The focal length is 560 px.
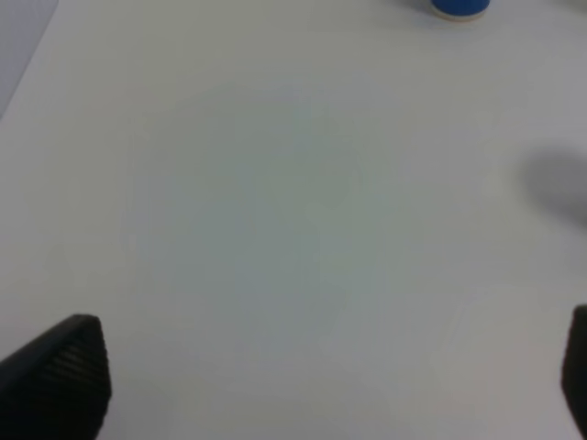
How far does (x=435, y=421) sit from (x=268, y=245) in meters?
0.158

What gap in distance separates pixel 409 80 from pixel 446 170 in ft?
0.328

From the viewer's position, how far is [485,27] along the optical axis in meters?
0.524

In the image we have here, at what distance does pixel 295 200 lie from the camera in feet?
1.380

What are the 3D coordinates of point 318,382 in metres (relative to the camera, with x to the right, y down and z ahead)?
(0.016, 0.103, 0.347)

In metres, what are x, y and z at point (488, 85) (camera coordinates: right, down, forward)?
(0.169, -0.113, 0.486)

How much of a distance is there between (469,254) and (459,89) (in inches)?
6.42

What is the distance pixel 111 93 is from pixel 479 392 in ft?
1.209

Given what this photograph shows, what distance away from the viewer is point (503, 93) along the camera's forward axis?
48.1 centimetres

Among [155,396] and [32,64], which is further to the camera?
[32,64]

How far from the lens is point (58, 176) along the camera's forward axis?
433mm

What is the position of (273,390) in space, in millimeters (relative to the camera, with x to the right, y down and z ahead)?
(-11, 107, 345)

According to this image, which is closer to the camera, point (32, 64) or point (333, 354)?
point (333, 354)

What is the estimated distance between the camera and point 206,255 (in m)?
0.395

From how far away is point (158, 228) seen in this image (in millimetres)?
407

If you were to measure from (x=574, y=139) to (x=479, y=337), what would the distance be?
0.651 ft

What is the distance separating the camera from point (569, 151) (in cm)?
44.8

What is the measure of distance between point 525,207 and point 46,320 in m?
0.347

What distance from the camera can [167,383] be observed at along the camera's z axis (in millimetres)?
348

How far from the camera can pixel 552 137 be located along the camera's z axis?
1.488 feet
